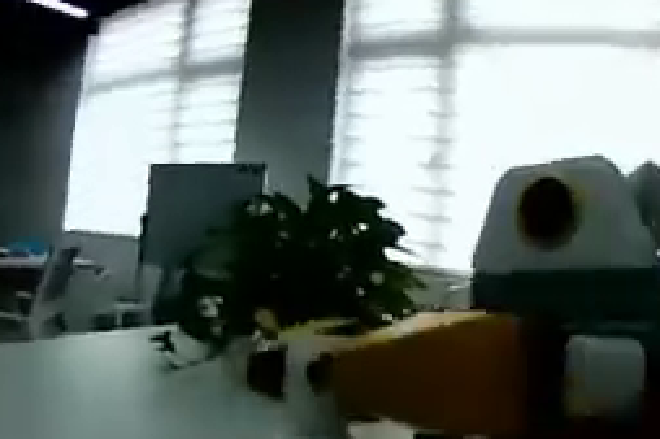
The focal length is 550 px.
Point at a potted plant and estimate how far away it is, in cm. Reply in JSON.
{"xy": [284, 266], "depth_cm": 93.1}
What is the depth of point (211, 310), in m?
0.963
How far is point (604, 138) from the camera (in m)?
2.084
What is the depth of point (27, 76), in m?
4.487
